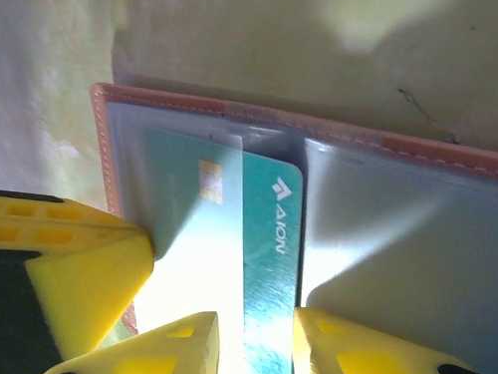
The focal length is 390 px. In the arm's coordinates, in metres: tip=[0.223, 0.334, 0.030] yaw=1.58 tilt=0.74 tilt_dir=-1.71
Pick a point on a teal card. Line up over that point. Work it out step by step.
Teal card: at (274, 235)
Spot straight below the gripper: (284, 305)
Offset right in the image ~ -0.003 m
Offset up in the image ~ 0.019 m
Image right, in the arm's axes = (cos(yaw), sin(yaw)) = (cos(1.58), sin(1.58)) = (-0.009, 1.000)
Image up, in the arm's axes = (-sin(yaw), cos(yaw)) = (-1.000, -0.009)
Move = offset right * image right + offset up * image up = -0.003 * (-0.009, 1.000) + 0.019 * (-1.000, -0.009) = (-0.019, -0.003) m
Target = tip + move = (0.223, 0.334) + (-0.019, -0.003) = (0.204, 0.331) m
Distance to move = sqrt((-0.019)**2 + (-0.003)**2) = 0.019 m
Lined up before moving (within 0.02 m)? 0.019 < 0.02, so yes
